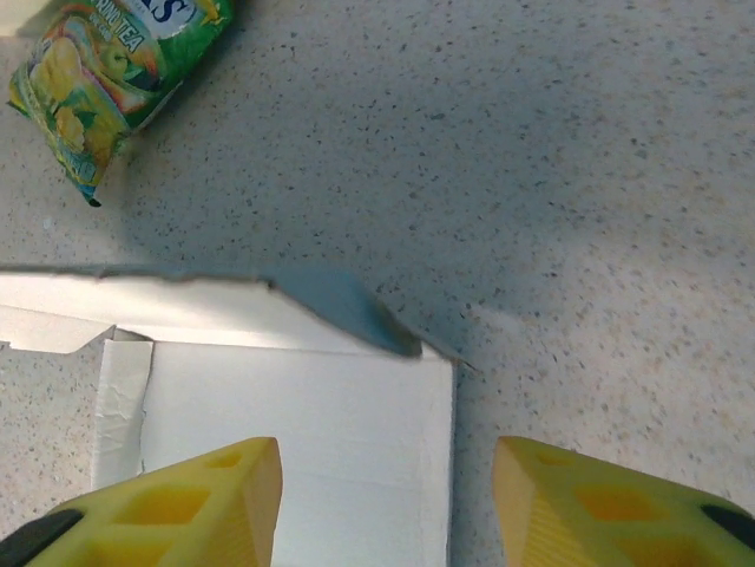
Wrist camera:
Q1. If you stood in front of the camera, facing it, which way, right or left, would you turn your head to look straight at the green packet located at 111,59?
A1. Right.

Q2. Would the green packet located at 111,59 be cut away before the middle if you cropped the photo bit by bit from its right side?
A2. No.

